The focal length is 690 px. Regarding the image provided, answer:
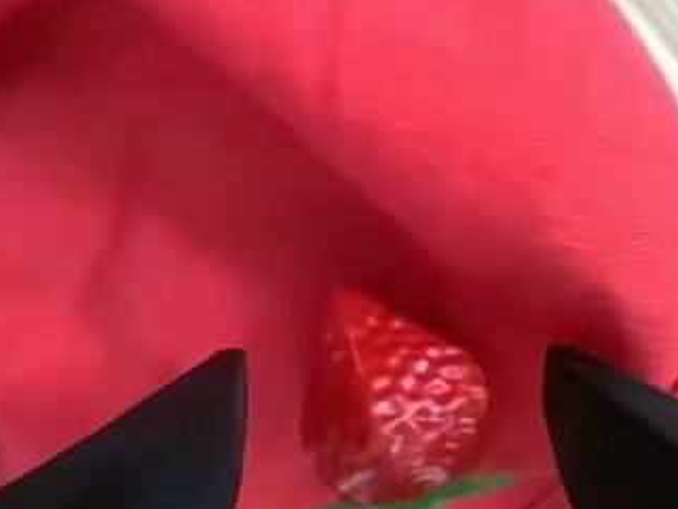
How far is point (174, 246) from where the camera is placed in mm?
118

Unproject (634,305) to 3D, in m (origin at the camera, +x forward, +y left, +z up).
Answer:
(0.090, -0.039, -0.007)

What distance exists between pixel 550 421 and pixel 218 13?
0.243ft

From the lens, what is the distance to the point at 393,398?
0.099 metres

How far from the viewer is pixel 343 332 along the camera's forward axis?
106 mm

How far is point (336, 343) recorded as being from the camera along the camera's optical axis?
10.7cm

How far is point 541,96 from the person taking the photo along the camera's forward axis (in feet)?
0.278

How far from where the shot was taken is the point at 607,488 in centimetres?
8.5

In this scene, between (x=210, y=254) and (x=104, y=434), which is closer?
(x=104, y=434)

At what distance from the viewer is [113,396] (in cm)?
12.6

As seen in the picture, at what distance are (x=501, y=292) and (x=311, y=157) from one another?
1.44 inches

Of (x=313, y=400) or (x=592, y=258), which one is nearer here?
(x=592, y=258)

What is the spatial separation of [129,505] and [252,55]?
0.174 ft

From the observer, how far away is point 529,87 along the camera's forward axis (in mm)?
85

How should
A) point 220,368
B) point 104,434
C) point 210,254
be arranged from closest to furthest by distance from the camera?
point 104,434 → point 220,368 → point 210,254

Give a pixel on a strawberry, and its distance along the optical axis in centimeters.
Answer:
[396,402], 9.9 centimeters

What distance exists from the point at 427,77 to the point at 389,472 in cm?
5.5

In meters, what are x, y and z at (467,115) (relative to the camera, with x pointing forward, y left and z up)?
(0.084, -0.016, 0.017)
